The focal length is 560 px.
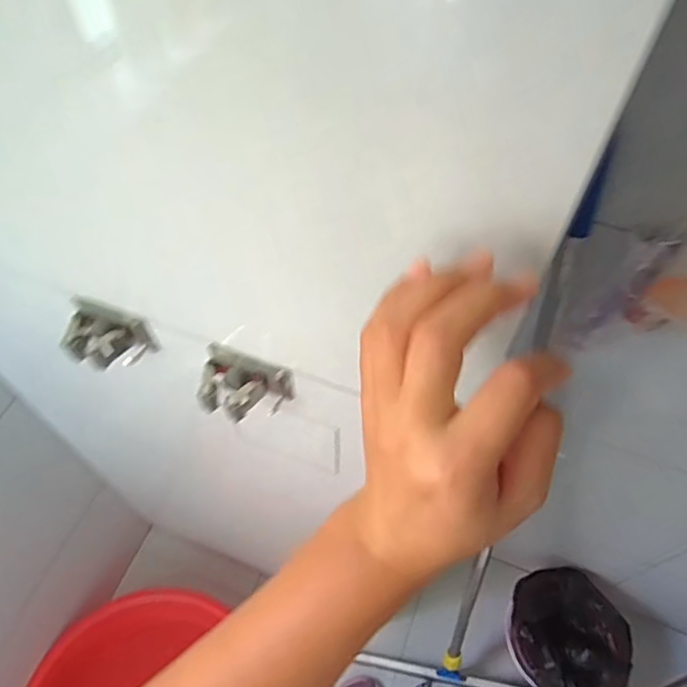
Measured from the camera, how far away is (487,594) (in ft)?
4.831

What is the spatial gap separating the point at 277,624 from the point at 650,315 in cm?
46.8

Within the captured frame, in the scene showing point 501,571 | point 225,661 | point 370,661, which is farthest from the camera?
point 501,571

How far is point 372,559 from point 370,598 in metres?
0.019

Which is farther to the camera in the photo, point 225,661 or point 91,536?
point 91,536

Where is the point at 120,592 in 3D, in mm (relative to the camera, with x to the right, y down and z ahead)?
(-595, 663, 1502)

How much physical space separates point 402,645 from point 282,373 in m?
1.152

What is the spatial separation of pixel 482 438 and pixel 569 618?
127.7 centimetres

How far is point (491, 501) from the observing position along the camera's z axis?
9.47 inches

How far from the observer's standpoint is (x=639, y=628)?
1.309 meters

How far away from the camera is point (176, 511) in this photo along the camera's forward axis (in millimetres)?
1470

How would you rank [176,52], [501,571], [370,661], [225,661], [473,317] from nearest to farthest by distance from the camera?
[473,317]
[225,661]
[176,52]
[370,661]
[501,571]

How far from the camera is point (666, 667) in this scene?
4.328ft

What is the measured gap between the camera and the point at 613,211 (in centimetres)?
53.2

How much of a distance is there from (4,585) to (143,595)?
1.601 ft

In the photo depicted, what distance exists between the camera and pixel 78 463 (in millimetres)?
1119

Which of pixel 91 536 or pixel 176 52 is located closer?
pixel 176 52

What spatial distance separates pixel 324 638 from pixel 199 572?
137.6cm

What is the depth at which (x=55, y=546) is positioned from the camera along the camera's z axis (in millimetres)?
1117

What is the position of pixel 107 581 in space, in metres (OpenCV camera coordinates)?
(-0.576, 0.580, 1.375)

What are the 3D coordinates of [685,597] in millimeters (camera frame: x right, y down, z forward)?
(813, 604, 1337)

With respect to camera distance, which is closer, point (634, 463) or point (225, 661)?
point (225, 661)

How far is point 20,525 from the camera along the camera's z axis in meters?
1.021
